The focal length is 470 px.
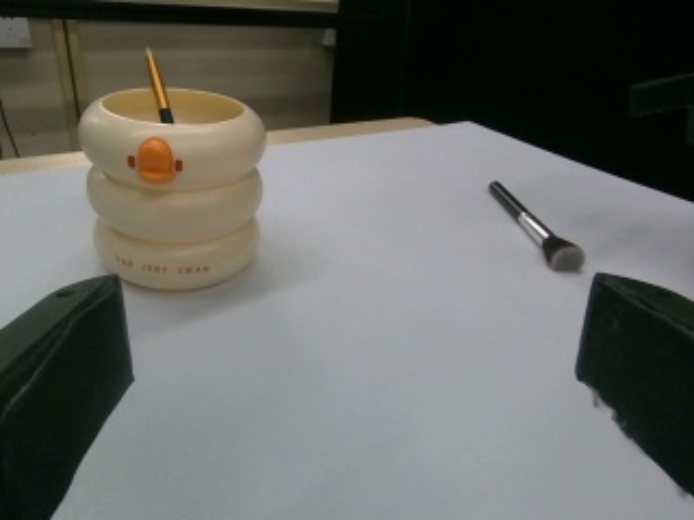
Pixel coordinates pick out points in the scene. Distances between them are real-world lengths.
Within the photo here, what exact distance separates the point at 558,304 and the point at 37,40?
4.646ft

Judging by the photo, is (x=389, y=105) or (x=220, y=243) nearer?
(x=220, y=243)

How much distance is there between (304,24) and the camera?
1285 millimetres

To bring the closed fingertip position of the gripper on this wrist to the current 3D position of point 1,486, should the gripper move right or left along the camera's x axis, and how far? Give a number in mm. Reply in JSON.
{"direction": "left", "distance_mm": 41}

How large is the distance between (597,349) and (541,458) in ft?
0.499

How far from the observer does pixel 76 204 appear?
0.344m

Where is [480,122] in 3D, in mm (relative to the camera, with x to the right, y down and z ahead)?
(372, -388, 1361)

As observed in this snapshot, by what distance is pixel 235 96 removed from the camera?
1673 millimetres

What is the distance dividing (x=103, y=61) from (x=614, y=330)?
156.7cm

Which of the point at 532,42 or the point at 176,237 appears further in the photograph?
the point at 532,42

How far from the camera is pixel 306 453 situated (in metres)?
0.197

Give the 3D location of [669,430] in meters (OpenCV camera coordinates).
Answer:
(0.048, 0.026, 0.075)

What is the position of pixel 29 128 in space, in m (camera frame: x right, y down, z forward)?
(-0.893, -0.370, 1.243)

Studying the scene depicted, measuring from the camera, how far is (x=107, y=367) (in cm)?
7.5

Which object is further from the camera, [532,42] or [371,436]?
[532,42]

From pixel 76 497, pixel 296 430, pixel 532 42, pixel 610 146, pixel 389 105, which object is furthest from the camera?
pixel 389 105

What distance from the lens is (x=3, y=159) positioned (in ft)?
4.020

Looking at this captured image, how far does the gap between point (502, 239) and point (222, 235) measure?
23.6 centimetres

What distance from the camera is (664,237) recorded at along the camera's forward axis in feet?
1.459

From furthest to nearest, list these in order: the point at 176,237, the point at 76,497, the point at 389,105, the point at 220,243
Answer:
the point at 389,105 > the point at 220,243 > the point at 176,237 > the point at 76,497

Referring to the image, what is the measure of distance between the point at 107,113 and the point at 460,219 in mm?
292

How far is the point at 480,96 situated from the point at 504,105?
0.081 m

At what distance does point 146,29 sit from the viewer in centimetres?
135.9

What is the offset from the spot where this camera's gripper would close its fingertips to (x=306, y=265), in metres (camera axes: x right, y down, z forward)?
(-0.027, -0.004, 0.207)

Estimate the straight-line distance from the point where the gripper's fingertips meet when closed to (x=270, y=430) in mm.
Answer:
117

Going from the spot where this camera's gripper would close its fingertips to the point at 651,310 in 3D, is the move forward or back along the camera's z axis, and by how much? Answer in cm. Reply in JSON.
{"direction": "back", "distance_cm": 3.7}

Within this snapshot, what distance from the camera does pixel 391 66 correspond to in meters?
1.512
